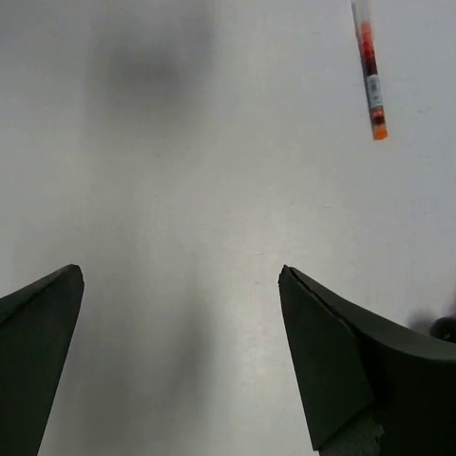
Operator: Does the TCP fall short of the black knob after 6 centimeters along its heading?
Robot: no
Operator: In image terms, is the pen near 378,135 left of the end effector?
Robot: no
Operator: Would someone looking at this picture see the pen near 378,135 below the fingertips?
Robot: No.
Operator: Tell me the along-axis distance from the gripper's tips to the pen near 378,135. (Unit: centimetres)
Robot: 19.2 centimeters forward.
